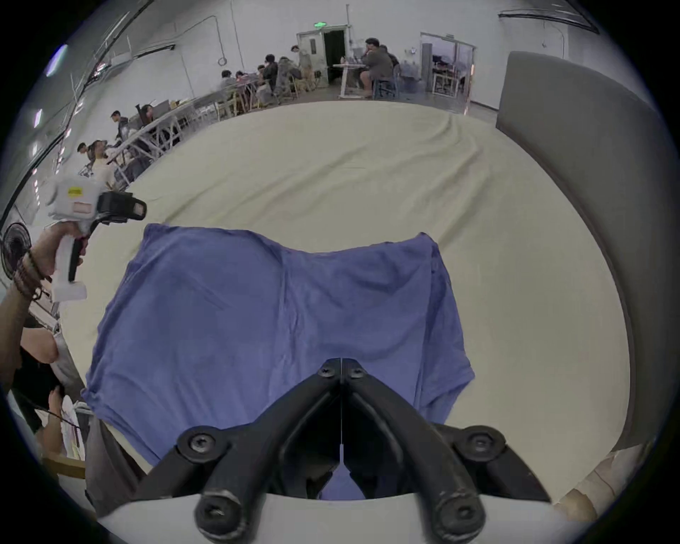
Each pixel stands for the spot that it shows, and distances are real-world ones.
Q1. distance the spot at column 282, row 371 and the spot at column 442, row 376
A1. 6.0 inches.

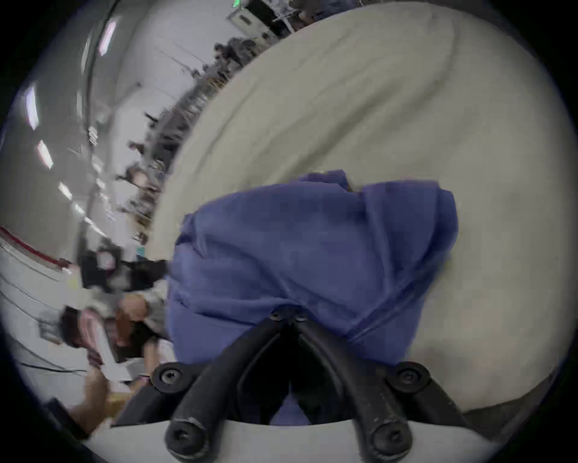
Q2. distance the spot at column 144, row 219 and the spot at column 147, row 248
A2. 138.4 inches.

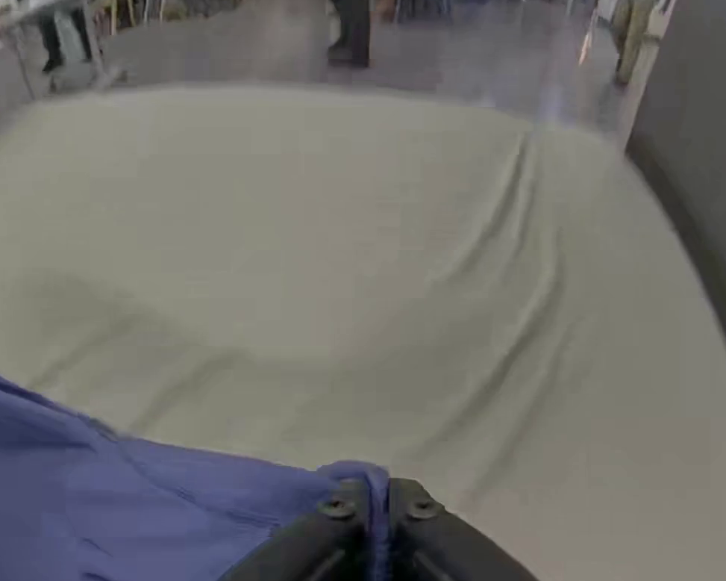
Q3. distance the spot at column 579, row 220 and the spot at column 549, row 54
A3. 146.1 inches.

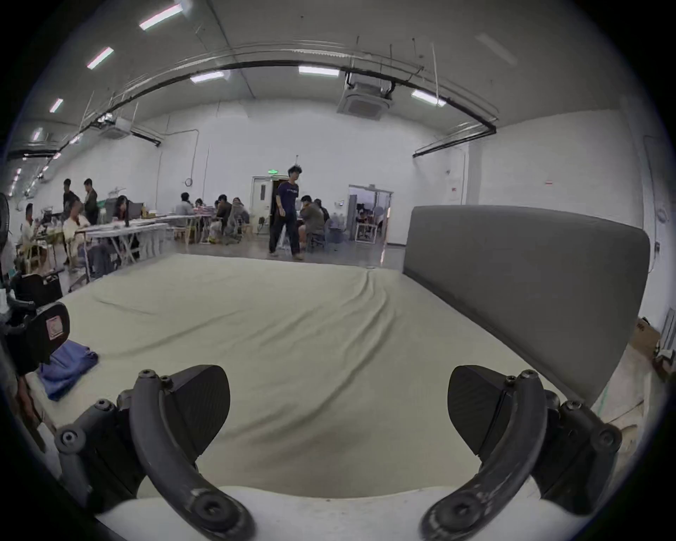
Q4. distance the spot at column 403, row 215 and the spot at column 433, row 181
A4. 81.3 inches.

